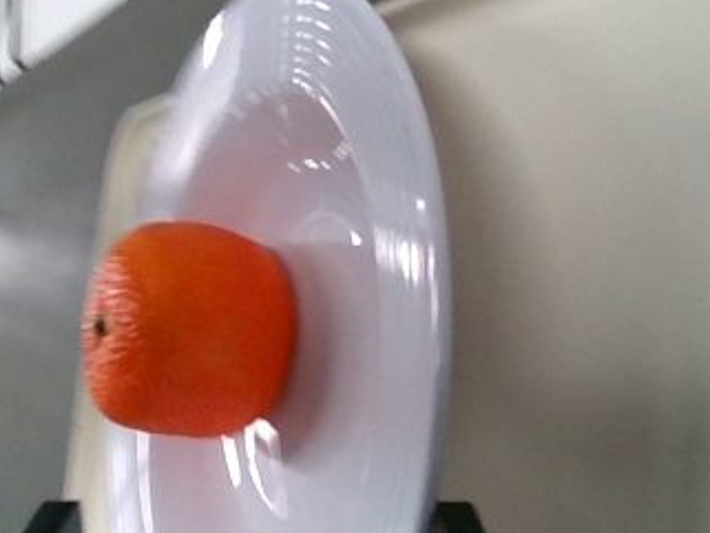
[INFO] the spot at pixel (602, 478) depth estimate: 18 cm
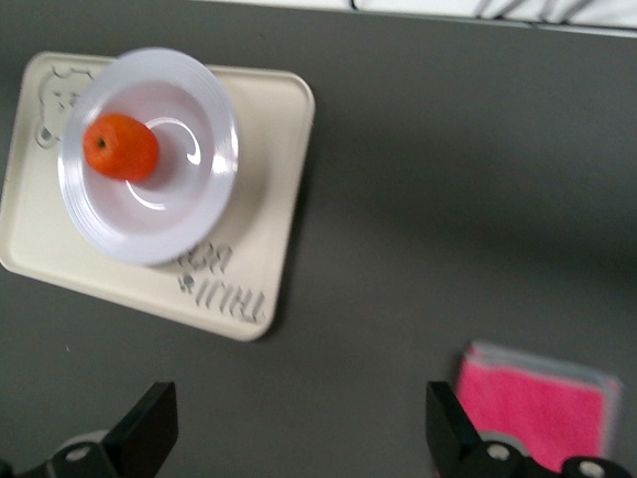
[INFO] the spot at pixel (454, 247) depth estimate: 38 cm
